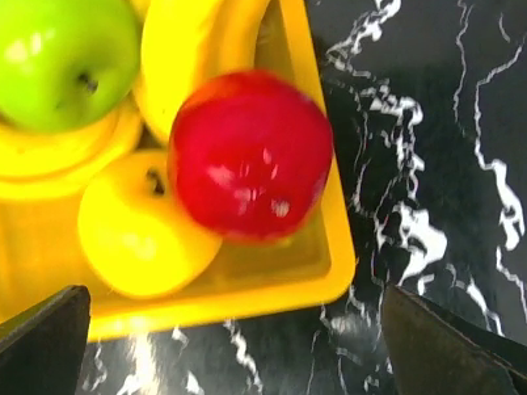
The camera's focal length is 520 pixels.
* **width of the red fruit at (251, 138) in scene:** 6.9 cm.
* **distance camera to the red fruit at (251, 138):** 20.2 cm.
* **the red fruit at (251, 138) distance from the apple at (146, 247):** 8.5 cm.
